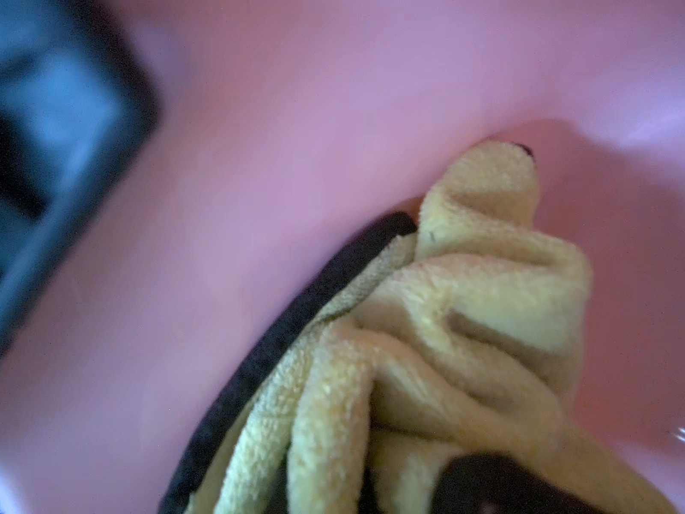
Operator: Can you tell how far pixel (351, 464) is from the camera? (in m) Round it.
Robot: Around 0.06m.
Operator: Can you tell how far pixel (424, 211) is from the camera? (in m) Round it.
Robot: Around 0.08m.
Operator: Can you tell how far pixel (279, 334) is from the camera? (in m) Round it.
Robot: Around 0.08m.
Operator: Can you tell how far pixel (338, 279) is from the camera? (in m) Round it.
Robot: Around 0.08m.
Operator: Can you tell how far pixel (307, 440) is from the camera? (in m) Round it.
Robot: Around 0.06m.
